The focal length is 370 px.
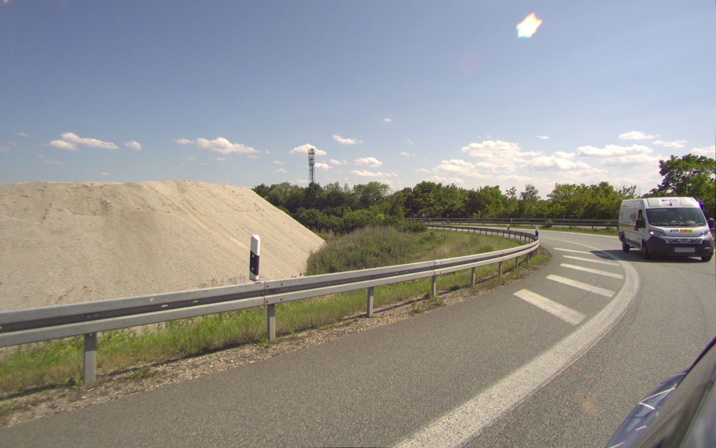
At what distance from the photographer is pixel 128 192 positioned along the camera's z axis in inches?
1172

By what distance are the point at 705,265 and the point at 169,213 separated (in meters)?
31.9

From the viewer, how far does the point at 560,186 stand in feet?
225

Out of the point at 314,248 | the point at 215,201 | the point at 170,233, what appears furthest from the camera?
the point at 314,248

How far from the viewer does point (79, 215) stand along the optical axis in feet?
83.4

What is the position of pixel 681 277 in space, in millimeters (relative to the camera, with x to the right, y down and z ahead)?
(8526, 1446, 9613)

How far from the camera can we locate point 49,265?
849 inches

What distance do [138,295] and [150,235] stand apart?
19.2ft

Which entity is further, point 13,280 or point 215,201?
point 215,201

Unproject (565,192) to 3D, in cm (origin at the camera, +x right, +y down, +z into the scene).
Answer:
(3919, -491, 6840)

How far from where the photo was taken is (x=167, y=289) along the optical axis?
23.4 meters

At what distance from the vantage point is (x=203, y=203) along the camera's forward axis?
36.4m

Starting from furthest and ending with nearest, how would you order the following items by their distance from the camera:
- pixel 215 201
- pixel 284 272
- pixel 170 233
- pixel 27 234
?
pixel 215 201 > pixel 284 272 > pixel 170 233 > pixel 27 234

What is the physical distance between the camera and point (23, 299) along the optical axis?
19497mm

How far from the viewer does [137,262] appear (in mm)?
24150

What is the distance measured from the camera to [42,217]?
24.5 meters

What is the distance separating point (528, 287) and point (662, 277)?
13.6 feet

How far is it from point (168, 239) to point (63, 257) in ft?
20.4

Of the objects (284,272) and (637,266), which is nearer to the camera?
(637,266)

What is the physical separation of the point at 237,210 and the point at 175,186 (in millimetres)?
7401

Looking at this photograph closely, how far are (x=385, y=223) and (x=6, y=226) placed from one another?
43730 millimetres

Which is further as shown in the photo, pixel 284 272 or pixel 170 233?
pixel 284 272

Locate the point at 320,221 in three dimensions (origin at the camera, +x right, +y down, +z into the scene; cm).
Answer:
(-681, 33, 7753)
